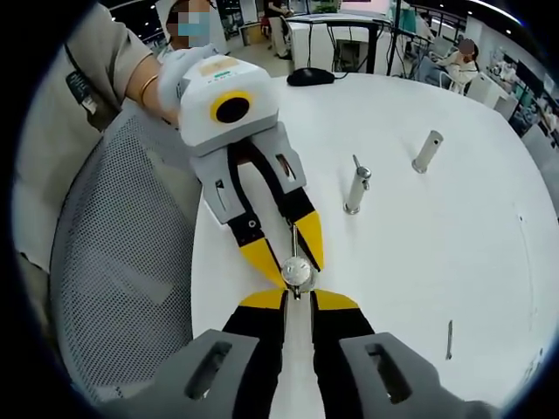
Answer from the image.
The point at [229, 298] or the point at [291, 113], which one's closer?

the point at [229, 298]

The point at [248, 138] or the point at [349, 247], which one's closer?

the point at [248, 138]

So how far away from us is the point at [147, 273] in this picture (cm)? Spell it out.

seventeen centimetres

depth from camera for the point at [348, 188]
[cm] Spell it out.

twenty-one centimetres

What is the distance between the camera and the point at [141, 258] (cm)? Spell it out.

sixteen centimetres

